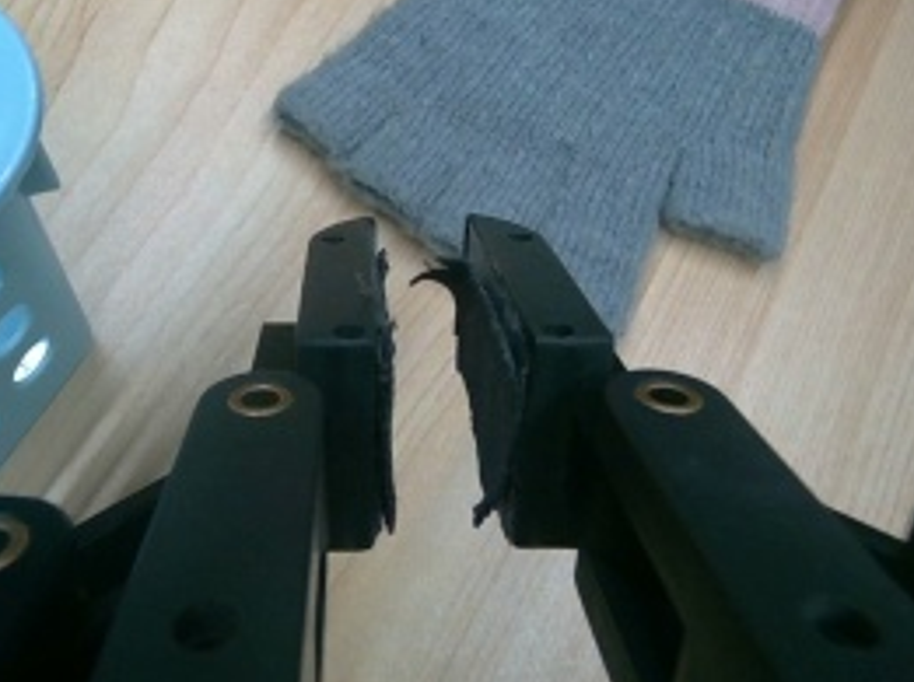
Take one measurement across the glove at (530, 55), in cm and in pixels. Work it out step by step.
True size ≈ 10.7 cm
Endpoints: (382, 14), (797, 129)
Size in the image = √((797 − 382)² + (129 − 14)²) = 431 px
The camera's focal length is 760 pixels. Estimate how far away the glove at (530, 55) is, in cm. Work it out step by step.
Distance from the camera = focal length × true size ÷ size in the image = 760 × 10.7 ÷ 431 = 18.9 cm
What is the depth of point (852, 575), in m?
0.054
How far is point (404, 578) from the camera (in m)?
0.141
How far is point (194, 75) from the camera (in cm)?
18.3
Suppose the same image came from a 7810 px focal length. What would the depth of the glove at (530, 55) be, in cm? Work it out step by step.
Distance from the camera = focal length × true size ÷ size in the image = 7810 × 10.7 ÷ 431 = 193.9 cm
